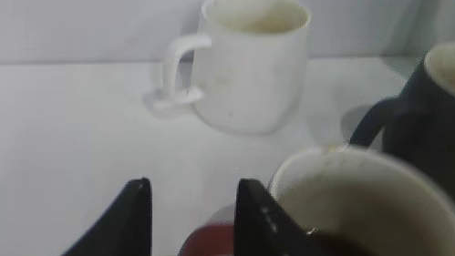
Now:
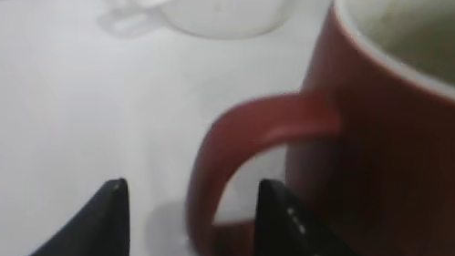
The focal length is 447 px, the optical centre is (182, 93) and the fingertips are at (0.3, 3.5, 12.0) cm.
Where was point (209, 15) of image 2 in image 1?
[224, 117]
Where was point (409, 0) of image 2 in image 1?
[333, 172]
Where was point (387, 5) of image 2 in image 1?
[317, 173]
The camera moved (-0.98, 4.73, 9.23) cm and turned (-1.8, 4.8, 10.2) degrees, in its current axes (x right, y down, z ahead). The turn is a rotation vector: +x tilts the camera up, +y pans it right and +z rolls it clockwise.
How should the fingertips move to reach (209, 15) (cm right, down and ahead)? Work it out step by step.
In image 1: (224, 117)
Lens distortion: small
Without the rotation = (224, 117) rotated by (1.8, -4.8, -10.2) degrees = (189, 98)
Shift in y = 98 - 15 = 83 px
Pixels from centre = 98 - 93 = 5 px
Depth = (focal length * move down - pixels from centre * move ahead) / shift = (447 * 4.73 - 5 * 9.23) / 83 = (2114.31 - 46.15) / 83 = 2068.16 / 83 = 24.9 cm
Right of the camera = (x - centre x) * depth / focal length = (209 - 182) * 24.9 / 447 = 1.5 cm
Down from the camera = (y - centre y) * depth / focal length = (15 - 93) * 24.9 / 447 = -4.3 cm
From the fingertips = (right, down, depth) - fingertips = (1.5, -4.3, 24.9) - (0.3, 3.5, 12.0) = (1.2, -7.8, 12.9) cm
Would the fingertips close on that exact spot? no
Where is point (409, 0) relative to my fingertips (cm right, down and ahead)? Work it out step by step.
In image 1: (333, 172)
Lens distortion: small
Without the rotation = (333, 172) rotated by (1.8, -4.8, -10.2) degrees = (302, 132)
Shift in y = 132 - 0 = 132 px
Pixels from centre = 132 - 93 = 39 px
Depth = (focal length * move down - pixels from centre * move ahead) / shift = (447 * 4.73 - 39 * 9.23) / 132 = (2114.31 - 359.97) / 132 = 1754.34 / 132 = 13.3 cm
Right of the camera = (x - centre x) * depth / focal length = (409 - 182) * 13.3 / 447 = 6.8 cm
Down from the camera = (y - centre y) * depth / focal length = (0 - 93) * 13.3 / 447 = -2.8 cm
From the fingertips = (right, down, depth) - fingertips = (6.8, -2.8, 13.3) - (0.3, 3.5, 12.0) = (6.5, -6.3, 1.3) cm
Would the fingertips close on that exact spot? no
